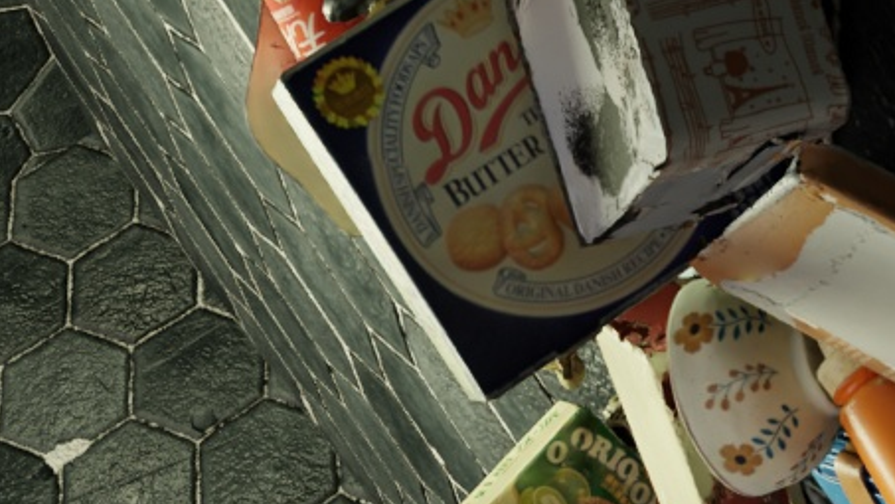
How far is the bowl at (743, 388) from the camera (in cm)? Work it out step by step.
Edges: (747, 302), (748, 497)
Actual size ≈ 9.7 cm
Size in the image = sqrt((748 - 747)^2 + (497 - 302)^2) = 195 px
Focal length ≈ 1810 px
Distance from the camera = focal length * actual size / size in the image = 1810 * 9.7 / 195 = 90.0 cm
